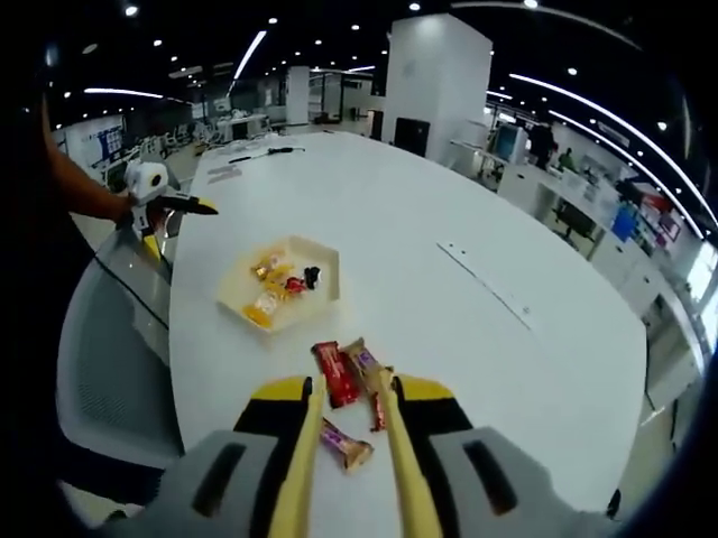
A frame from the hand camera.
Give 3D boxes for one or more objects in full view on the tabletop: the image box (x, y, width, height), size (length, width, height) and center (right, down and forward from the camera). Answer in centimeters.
- purple gold candy bar: [320, 418, 54, 55]; [6.5, 3.7, 2.7]; [-1.5, 18.7, 20.5] cm

